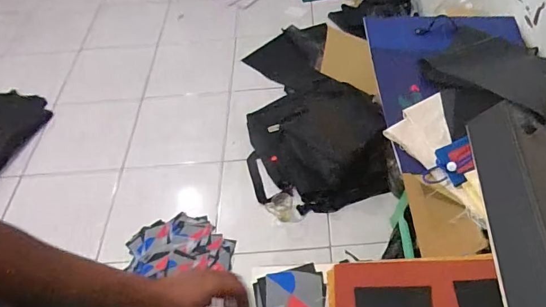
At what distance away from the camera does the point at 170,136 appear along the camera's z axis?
2071 millimetres

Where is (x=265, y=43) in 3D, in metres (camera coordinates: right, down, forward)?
(-0.034, -0.534, 2.037)

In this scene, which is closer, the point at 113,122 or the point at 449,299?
the point at 449,299

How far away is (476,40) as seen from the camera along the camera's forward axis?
106.4cm

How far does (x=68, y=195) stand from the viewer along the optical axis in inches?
68.69

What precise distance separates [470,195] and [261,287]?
40.6cm

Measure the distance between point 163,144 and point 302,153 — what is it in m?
0.82

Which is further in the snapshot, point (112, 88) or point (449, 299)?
point (112, 88)

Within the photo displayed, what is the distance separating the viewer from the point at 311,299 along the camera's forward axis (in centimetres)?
68.9

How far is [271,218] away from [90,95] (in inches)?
47.02

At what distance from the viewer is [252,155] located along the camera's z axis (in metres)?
1.66

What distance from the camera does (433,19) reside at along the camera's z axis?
1.06 meters

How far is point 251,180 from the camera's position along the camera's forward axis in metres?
1.63

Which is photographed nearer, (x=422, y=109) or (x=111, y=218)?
(x=422, y=109)

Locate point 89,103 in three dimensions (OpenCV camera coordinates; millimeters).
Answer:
(-868, -241, 2108)

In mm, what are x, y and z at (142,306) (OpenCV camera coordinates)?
(-152, 180, 513)

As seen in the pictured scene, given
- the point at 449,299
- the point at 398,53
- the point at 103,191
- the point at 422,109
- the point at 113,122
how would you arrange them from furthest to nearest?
1. the point at 113,122
2. the point at 103,191
3. the point at 398,53
4. the point at 422,109
5. the point at 449,299

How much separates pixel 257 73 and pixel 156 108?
0.51 meters

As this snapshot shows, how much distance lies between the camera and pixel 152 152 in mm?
2099

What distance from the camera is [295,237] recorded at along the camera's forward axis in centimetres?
143.1

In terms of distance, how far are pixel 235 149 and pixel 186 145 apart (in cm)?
42.9

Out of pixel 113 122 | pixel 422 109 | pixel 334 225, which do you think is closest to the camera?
pixel 422 109

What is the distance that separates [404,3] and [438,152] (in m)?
1.72
